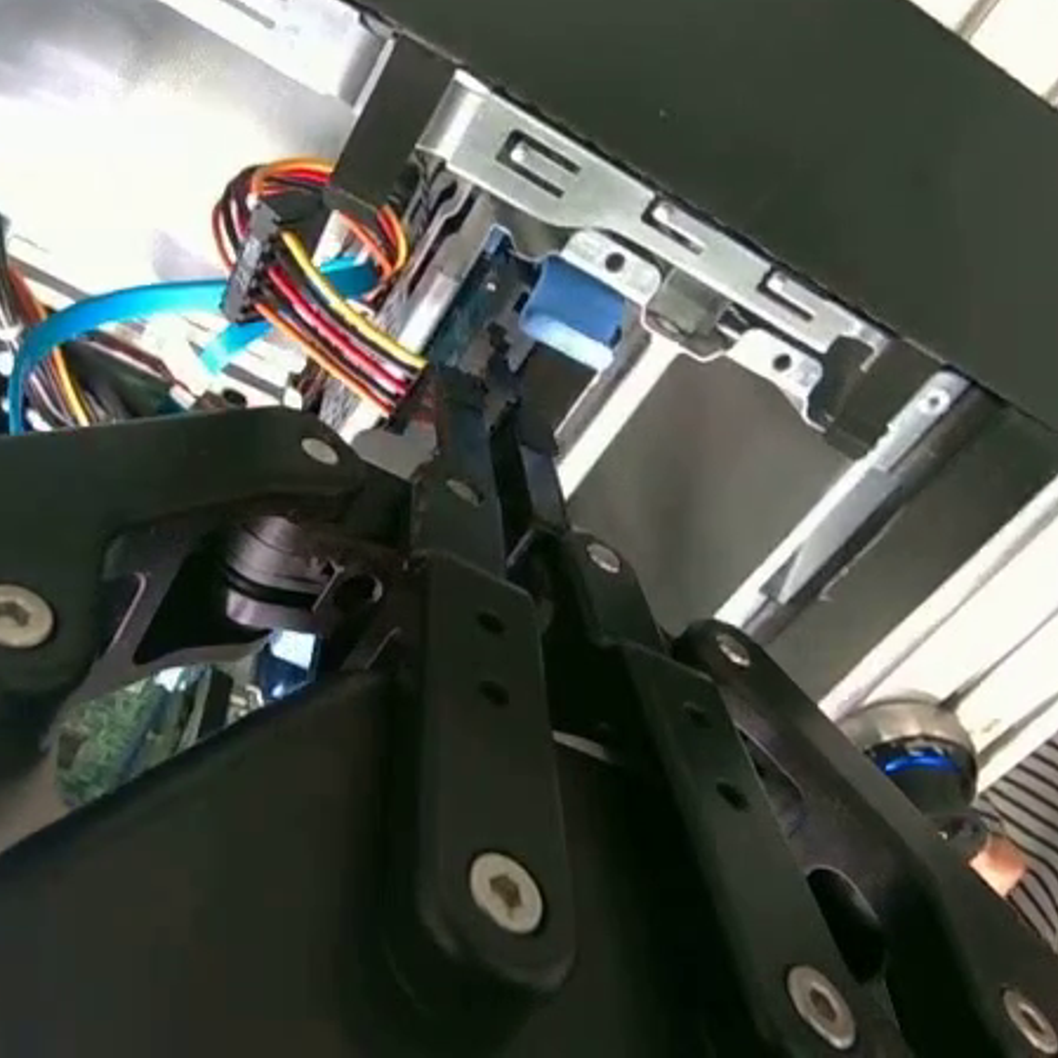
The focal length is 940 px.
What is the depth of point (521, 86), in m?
0.126
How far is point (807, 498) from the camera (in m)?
0.176
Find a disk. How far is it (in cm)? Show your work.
Pixel: (569, 316)
Opposite edges: (531, 290), (619, 334)
Apparent size = √((619 − 531)² + (334 − 290)²) = 98 px
Actual size ≈ 1.7 cm
Depth = focal length × actual size ÷ apparent size = 940 × 1.7 ÷ 98 = 16.3 cm
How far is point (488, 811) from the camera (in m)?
0.069
